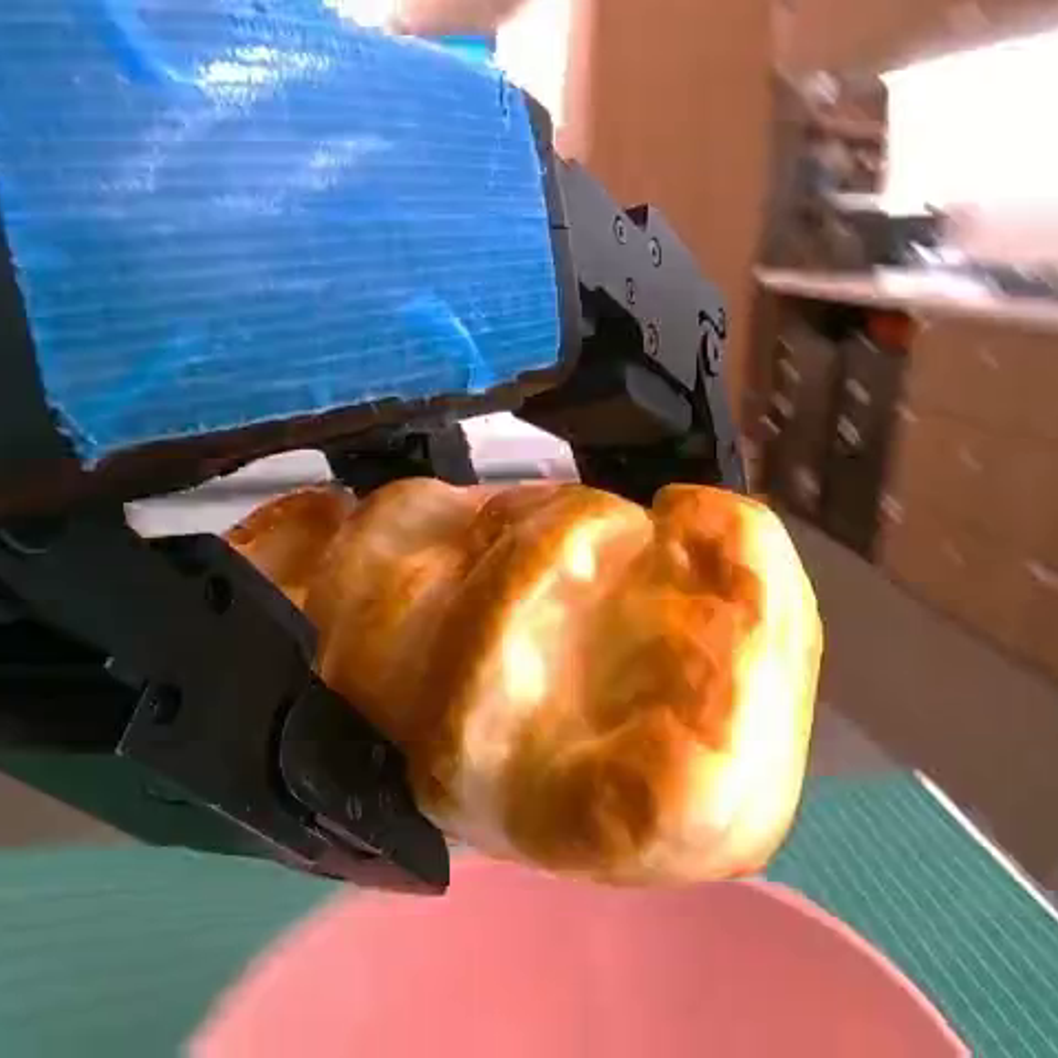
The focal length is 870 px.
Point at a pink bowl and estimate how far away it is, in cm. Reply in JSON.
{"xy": [527, 964], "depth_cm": 28.4}
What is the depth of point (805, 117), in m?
3.075
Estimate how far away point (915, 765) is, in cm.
177.2
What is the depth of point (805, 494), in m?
3.083
